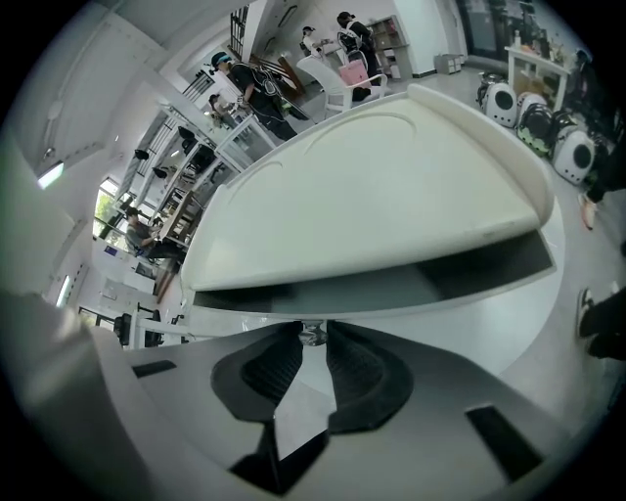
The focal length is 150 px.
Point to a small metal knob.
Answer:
(311,336)

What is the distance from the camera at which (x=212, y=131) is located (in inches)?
55.77

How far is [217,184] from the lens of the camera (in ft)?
9.090

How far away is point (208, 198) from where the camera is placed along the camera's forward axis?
283.1 cm
